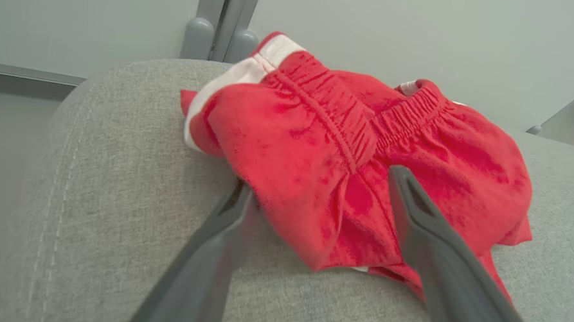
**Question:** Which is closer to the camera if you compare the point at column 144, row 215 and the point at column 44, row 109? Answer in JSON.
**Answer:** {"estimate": "point at column 144, row 215"}

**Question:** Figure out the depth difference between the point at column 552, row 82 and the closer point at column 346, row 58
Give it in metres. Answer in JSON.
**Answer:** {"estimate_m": 0.13}

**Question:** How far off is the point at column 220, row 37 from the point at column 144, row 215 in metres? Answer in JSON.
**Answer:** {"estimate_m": 0.42}

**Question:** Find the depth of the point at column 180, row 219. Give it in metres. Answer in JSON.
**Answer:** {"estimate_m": 0.13}

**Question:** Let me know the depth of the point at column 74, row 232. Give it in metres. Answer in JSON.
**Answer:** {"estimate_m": 0.13}

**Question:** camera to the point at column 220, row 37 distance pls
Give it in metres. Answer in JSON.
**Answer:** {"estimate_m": 0.50}

